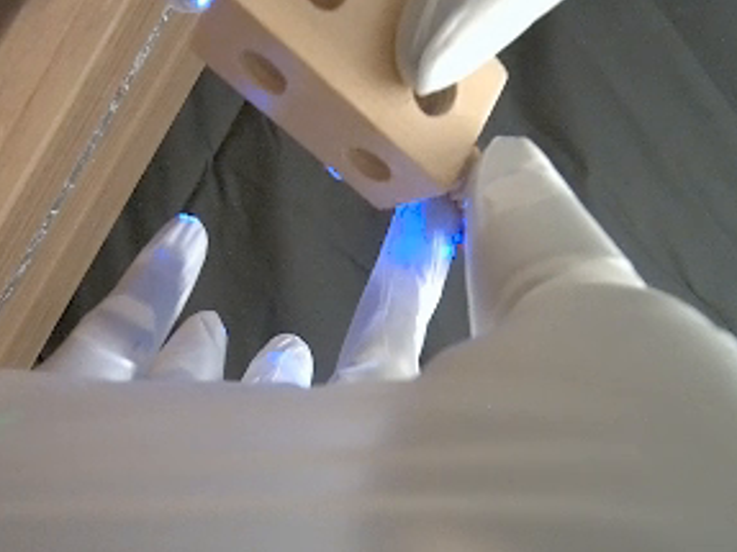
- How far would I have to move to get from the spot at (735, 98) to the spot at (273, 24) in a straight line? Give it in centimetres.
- The distance from the spot at (735, 98) to the spot at (273, 24) is 92.5 cm.
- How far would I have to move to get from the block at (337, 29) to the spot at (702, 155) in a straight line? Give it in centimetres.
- The distance from the block at (337, 29) to the spot at (702, 155) is 86.0 cm.
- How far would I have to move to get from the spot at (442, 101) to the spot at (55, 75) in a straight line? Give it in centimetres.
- The distance from the spot at (442, 101) to the spot at (55, 75) is 16.3 cm.
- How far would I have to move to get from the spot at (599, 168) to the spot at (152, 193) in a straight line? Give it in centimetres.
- The distance from the spot at (599, 168) to the spot at (152, 193) is 55.2 cm.
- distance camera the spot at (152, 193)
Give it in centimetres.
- The range from the camera to the spot at (152, 193) is 56.6 cm.
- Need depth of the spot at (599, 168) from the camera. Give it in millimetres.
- From the lens, the spot at (599, 168) is about 792 mm away.
